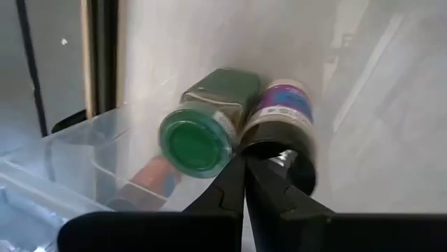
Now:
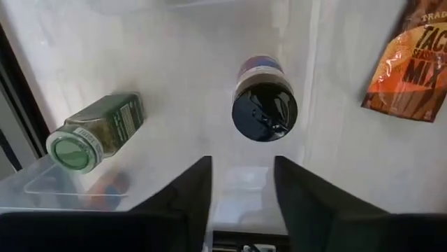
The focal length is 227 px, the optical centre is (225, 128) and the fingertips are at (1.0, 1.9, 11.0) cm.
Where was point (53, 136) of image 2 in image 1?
[177, 116]
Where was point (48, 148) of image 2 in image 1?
[162, 127]
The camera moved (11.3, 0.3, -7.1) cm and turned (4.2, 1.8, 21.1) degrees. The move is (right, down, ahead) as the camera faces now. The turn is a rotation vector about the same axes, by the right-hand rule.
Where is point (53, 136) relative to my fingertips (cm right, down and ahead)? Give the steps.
In image 1: (177, 116)
Lens distortion: small
Corrected for the turn = (177, 116) rotated by (-4.2, -1.8, -21.1) degrees = (171, 152)
Parallax in x = 171 − 53 = 118 px
Pixels from centre = 171 − 225 = -54 px
Depth = (focal length × move right − pixels from centre × move ahead) / parallax = (227 × 11.3 − (-54) × (-7.1)) / 118 = (2565.1 − 383.4) / 118 = 2181.7 / 118 = 18.5 cm
Right of the camera ≈ -14.2 cm
Down from the camera ≈ 0.7 cm
Offset = (right, down, depth) − fingertips = (-14.2, 0.7, 18.5) − (1.0, 1.9, 11.0) = (-15.2, -1.2, 7.5) cm
Would closing now pinch that exact spot? no
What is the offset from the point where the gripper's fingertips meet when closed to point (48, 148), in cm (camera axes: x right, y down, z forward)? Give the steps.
In image 1: (162, 127)
Lens distortion: small
Corrected for the turn = (162, 127) rotated by (-4.2, -1.8, -21.1) degrees = (161, 168)
Parallax in x = 161 − 48 = 113 px
Pixels from centre = 161 − 225 = -64 px
Depth = (focal length × move right − pixels from centre × move ahead) / parallax = (227 × 11.3 − (-64) × (-7.1)) / 113 = (2565.1 − 454.4) / 113 = 2110.7 / 113 = 18.7 cm
Right of the camera = (x − centre x) × depth / focal length = (48 − 225) × 18.7 / 227 = -14.6 cm
Down from the camera = (y − centre y) × depth / focal length = (148 − 128) × 18.7 / 227 = 1.6 cm
Offset = (right, down, depth) − fingertips = (-14.6, 1.6, 18.7) − (1.0, 1.9, 11.0) = (-15.6, -0.3, 7.7) cm
Would closing now pinch that exact spot? no
